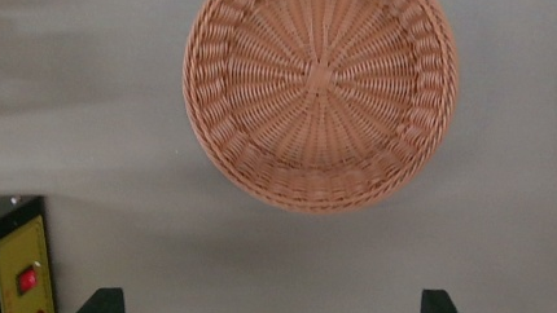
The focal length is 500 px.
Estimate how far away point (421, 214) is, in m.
0.621
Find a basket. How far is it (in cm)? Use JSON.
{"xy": [320, 57], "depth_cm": 57.3}
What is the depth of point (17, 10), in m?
0.580
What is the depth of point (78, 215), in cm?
62.5
